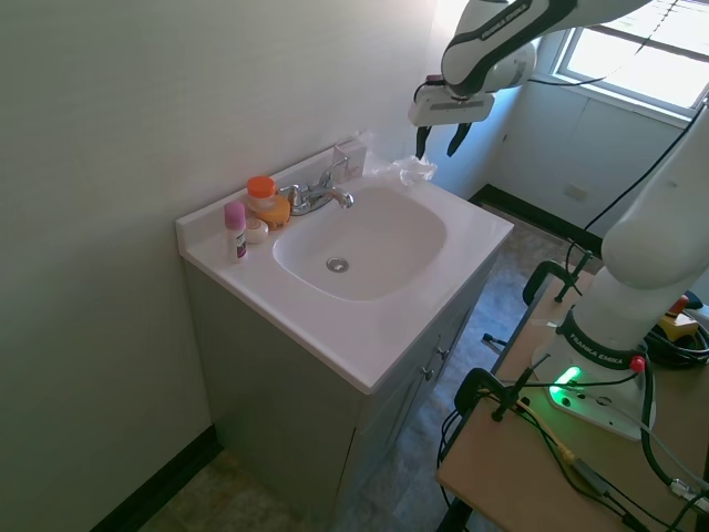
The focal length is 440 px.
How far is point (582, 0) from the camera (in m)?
0.598
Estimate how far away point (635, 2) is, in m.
0.586
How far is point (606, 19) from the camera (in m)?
0.624
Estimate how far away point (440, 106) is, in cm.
93.4
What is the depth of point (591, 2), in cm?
59.7
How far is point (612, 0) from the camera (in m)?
0.588
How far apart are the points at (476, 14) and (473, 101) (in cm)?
19.2
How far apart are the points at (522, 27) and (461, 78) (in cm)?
12.5
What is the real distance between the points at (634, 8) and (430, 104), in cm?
38.8
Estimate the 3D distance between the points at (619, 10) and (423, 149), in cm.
46.9
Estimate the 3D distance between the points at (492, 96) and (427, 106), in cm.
15.7
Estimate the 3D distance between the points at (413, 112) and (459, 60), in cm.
19.3
